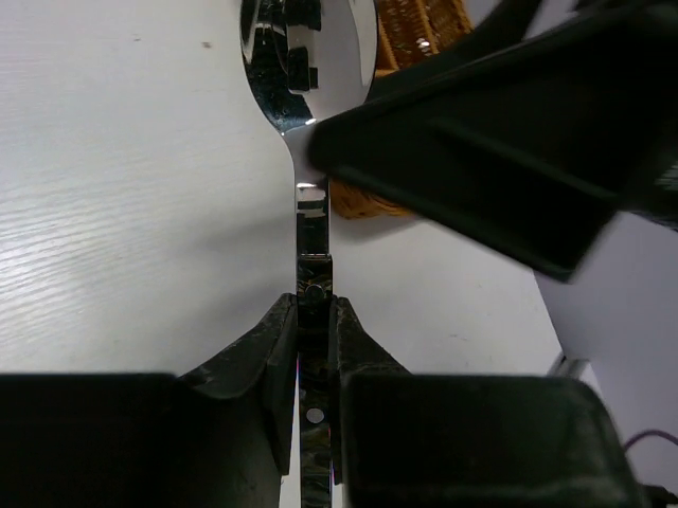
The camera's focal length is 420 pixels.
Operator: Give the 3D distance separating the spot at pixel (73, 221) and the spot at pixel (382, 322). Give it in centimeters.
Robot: 26.4 cm
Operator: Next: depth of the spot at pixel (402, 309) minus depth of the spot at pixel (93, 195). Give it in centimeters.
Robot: 15.7 cm
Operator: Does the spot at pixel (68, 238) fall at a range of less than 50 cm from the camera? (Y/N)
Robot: Y
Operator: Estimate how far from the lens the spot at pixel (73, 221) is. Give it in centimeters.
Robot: 24.6 cm
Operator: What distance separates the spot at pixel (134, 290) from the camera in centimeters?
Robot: 25.9 cm
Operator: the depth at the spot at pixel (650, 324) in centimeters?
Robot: 58.7 cm
